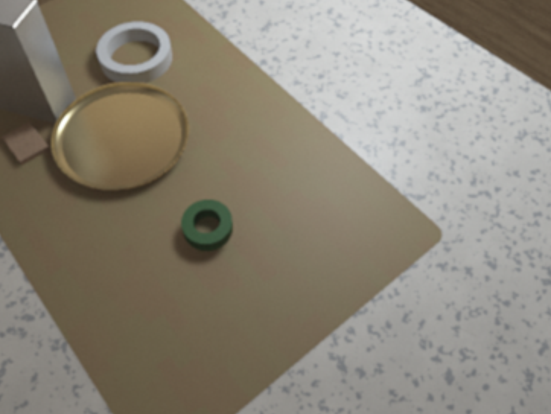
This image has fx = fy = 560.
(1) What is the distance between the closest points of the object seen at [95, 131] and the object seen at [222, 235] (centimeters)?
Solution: 6.2cm
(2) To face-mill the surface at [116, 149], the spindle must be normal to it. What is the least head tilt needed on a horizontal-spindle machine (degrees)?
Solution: 90 deg
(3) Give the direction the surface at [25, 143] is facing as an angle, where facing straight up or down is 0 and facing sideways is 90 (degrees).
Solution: 0 deg
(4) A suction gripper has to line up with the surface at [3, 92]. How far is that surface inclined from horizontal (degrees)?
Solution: 90 deg
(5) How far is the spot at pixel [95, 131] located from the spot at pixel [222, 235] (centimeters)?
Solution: 23.9cm
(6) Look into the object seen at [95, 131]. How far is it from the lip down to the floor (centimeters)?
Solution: 1.0cm
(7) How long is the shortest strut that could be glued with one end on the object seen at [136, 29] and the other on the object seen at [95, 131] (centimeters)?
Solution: 0.7cm
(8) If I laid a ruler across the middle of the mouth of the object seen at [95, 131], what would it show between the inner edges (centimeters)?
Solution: 17.4cm
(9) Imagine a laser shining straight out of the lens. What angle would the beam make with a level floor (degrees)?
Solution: 59 deg
